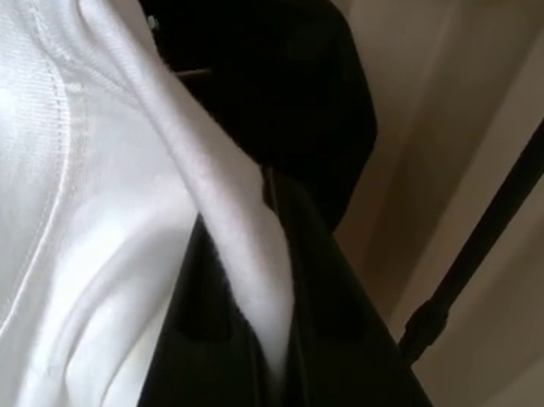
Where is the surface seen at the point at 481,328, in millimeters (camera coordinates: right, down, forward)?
(367, 222, 891)

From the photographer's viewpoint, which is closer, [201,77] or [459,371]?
[201,77]

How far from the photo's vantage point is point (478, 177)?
0.697 metres

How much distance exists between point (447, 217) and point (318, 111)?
28.2 centimetres

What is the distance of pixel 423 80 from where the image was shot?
0.642 m

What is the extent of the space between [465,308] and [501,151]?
0.345 metres

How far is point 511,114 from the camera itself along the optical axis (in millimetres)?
613

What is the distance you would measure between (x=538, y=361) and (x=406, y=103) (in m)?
0.515

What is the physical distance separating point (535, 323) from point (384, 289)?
0.849ft

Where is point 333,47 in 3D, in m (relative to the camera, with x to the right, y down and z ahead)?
(0.074, -0.195, 0.613)

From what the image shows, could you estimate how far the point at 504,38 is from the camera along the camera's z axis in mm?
558

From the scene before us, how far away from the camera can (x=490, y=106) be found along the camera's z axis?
62.0 centimetres

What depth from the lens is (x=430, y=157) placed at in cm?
72.1

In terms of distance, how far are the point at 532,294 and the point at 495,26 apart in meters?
0.429

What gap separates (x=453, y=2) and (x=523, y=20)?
74mm

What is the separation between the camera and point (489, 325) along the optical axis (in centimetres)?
87.6

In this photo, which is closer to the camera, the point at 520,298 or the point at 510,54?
the point at 510,54

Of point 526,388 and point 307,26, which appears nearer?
point 307,26

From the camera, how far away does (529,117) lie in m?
0.604

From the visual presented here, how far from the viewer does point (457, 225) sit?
2.540ft

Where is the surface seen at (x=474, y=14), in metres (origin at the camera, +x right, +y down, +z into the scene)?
(0.221, -0.209, 0.557)
